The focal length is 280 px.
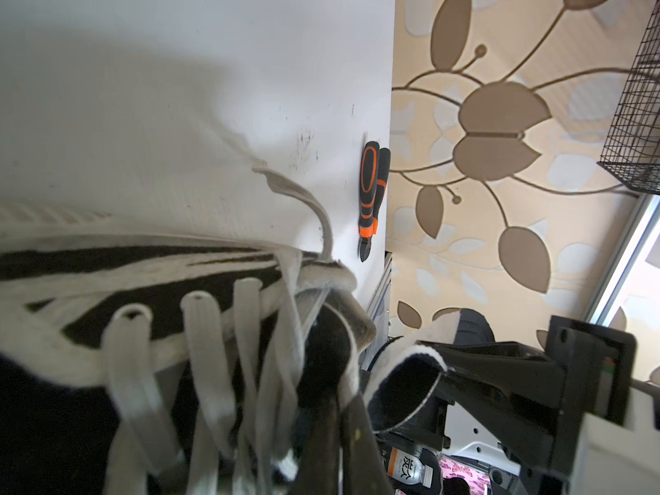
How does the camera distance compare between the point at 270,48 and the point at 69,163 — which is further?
the point at 270,48

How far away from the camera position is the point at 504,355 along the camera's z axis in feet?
0.601

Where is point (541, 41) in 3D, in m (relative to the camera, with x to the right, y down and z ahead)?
(0.306, -0.278, 0.384)

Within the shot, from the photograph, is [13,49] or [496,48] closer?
[13,49]

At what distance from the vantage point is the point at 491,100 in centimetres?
44.0

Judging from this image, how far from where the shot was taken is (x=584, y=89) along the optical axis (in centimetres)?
38.6

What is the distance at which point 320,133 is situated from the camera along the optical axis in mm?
244

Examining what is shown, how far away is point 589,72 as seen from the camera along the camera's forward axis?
1.234 ft

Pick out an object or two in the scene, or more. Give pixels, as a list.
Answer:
- white laces [203,342]

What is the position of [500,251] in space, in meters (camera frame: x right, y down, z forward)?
(0.344, 0.008, 0.541)

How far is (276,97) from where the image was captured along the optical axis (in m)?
0.184

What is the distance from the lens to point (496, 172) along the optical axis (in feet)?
1.584

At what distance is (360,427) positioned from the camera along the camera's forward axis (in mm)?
74

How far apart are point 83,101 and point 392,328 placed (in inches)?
29.94

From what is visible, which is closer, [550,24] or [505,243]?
[550,24]

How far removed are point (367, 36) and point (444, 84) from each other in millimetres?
216

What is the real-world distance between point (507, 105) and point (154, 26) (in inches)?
19.64

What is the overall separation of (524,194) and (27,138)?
591 mm
